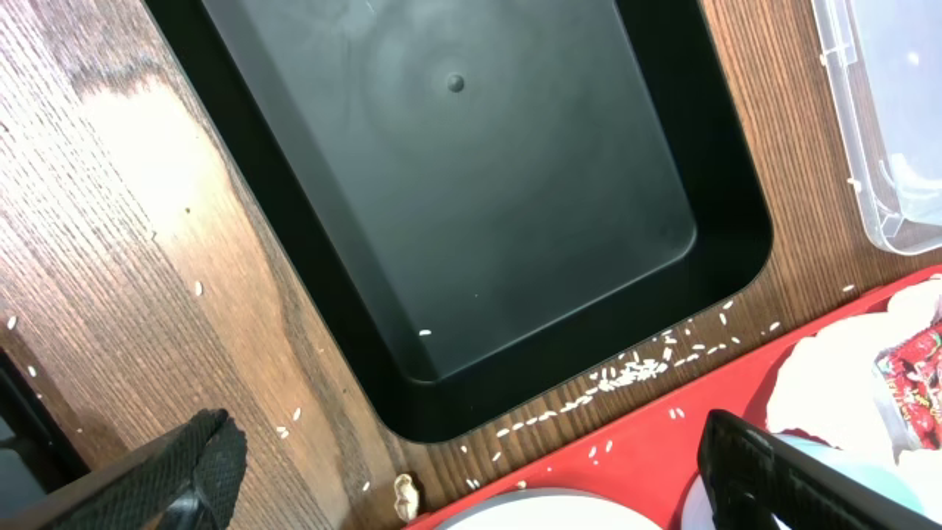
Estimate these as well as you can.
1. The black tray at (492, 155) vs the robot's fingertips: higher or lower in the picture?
higher
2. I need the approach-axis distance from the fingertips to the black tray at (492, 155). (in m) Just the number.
0.151
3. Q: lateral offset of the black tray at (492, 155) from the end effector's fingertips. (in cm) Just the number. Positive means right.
1.0
